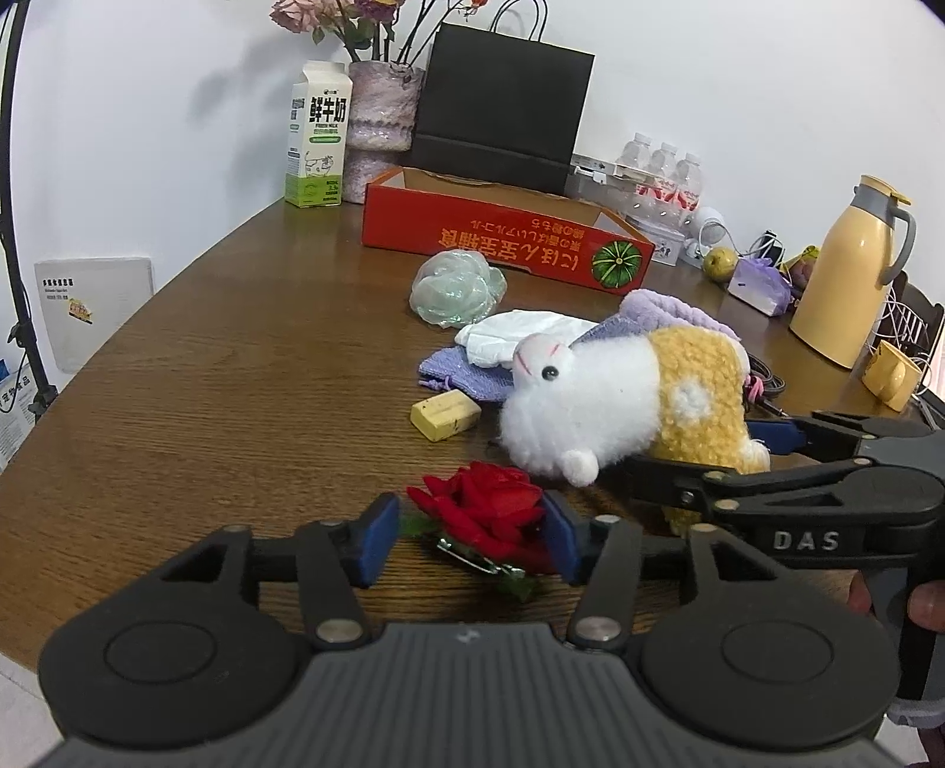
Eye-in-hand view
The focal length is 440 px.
A rangefinder aimed at the yellow eraser accidentally measured the red fabric rose at (487, 505) instead. Is the resulting reading for the yellow eraser too high or too low? Answer in JSON.
=> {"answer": "too low"}
Which side edge, right or left, would the milk carton at (323, 89) leave the frame through if it took the shortest horizontal path out? Answer in JSON.
=> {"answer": "left"}
To focus on the red fabric rose at (487, 505) instead of the yellow eraser, should a photographer set the lens farther or nearer? Answer in JSON.
=> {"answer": "nearer"}
